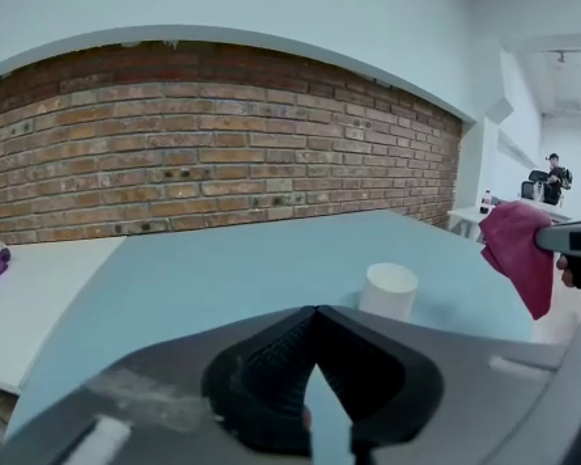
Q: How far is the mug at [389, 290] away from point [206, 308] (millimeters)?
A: approx. 315 millimeters
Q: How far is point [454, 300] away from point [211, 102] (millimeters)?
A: approx. 886 millimeters
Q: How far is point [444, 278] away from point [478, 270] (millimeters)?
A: approx. 137 millimeters
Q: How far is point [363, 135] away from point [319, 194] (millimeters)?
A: approx. 352 millimeters
